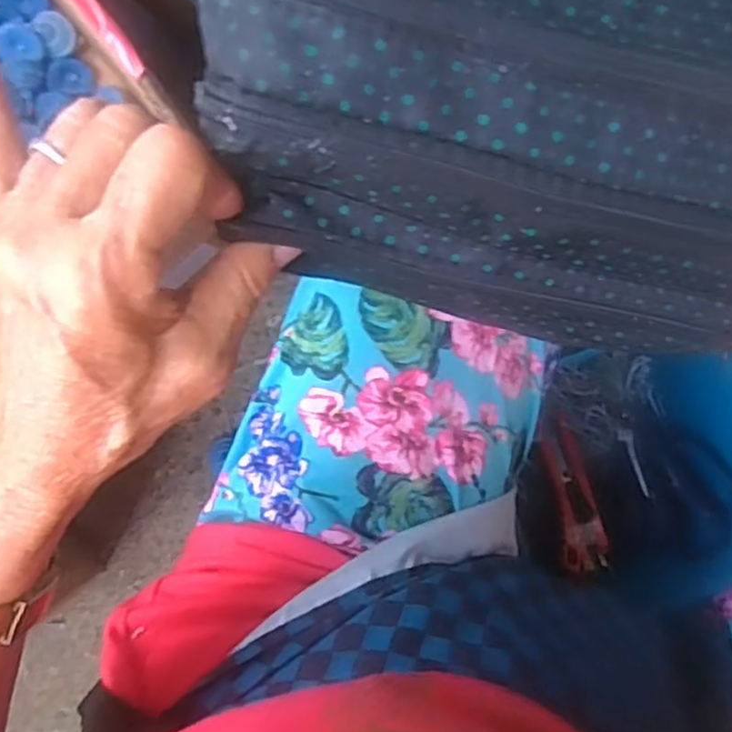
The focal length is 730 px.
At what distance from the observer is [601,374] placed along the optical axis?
1.899 feet

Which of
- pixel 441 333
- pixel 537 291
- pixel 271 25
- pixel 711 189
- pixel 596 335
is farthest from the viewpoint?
pixel 441 333

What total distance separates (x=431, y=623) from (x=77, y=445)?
16.2cm

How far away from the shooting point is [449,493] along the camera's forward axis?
36.1cm

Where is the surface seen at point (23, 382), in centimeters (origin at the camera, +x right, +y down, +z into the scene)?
(-9.7, 0.5, 22.1)

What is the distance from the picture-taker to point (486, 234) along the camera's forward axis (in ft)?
0.771

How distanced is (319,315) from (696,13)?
0.678 feet

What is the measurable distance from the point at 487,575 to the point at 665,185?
195 millimetres

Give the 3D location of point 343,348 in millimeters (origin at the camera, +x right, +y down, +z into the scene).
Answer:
(-10, -8, 348)

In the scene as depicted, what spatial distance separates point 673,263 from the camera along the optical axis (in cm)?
23.4

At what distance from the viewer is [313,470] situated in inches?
13.99

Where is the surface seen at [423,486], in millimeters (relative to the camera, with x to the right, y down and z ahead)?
(29, 59, 353)

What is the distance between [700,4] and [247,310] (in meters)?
0.168

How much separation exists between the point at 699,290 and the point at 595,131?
0.071 metres

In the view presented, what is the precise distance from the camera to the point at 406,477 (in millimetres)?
351

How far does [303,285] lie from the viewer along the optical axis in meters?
0.379

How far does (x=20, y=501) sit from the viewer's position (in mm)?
233

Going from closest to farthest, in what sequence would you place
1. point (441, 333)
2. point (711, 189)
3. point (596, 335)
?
point (711, 189)
point (596, 335)
point (441, 333)

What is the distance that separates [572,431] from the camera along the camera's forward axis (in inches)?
22.49

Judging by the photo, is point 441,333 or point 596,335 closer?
point 596,335

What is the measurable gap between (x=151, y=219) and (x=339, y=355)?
157mm

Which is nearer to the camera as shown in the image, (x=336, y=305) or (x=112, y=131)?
(x=112, y=131)

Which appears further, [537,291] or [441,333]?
[441,333]
